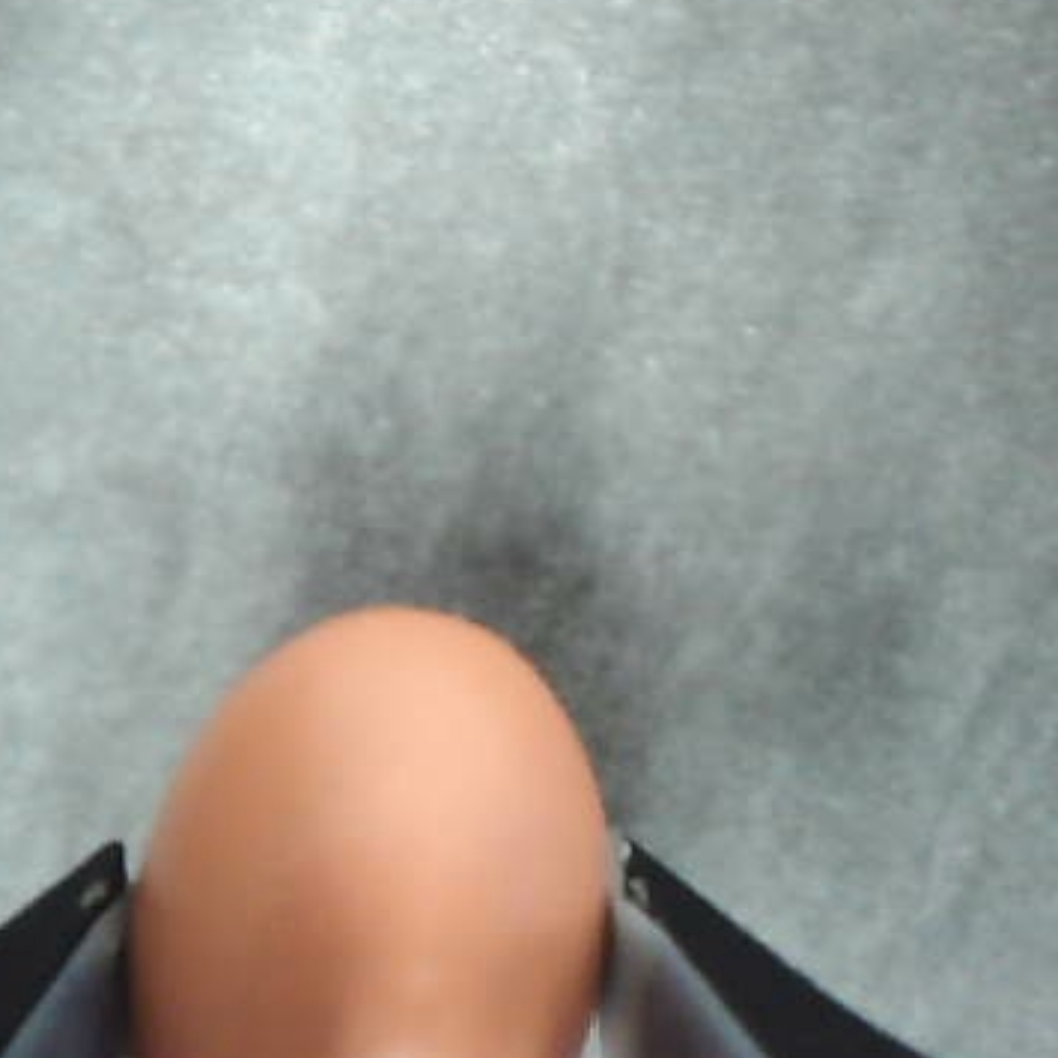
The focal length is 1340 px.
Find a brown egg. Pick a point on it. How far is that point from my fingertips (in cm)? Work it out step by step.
Where the fingertips would meet: at (365, 877), depth ≈ 13.4 cm
Brown egg: at (374, 892), depth ≈ 10.1 cm
Forward = object depth - fingertip depth = 10.1 - 13.4 = -3.3 cm
Right of the fingertips ≈ 0.1 cm
Down from the fingertips ≈ -0.5 cm
Straight-line distance = sqrt(forward^2 + right^2 + down^2) = sqrt((-3.3)^2 + 0.1^2 + (-0.5)^2) = 3.3 cm
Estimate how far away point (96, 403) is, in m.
0.15
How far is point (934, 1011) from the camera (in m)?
0.14
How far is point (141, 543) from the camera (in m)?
0.15
